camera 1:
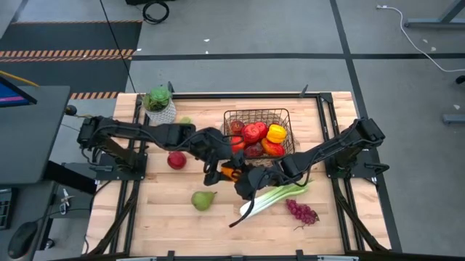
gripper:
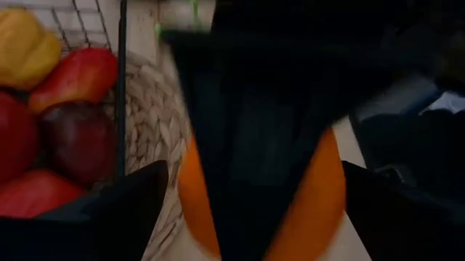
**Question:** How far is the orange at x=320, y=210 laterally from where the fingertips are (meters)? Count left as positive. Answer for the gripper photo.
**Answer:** -0.017

